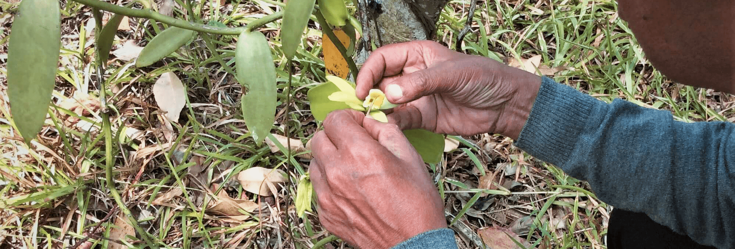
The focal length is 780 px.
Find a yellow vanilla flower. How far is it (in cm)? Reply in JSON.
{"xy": [356, 103], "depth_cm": 74.4}
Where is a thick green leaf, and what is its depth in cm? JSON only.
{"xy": [256, 83], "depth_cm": 65.8}
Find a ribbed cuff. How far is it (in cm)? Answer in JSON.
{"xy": [555, 122], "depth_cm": 80.8}
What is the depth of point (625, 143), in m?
0.790
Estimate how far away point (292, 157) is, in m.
0.990
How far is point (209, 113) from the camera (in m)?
1.049
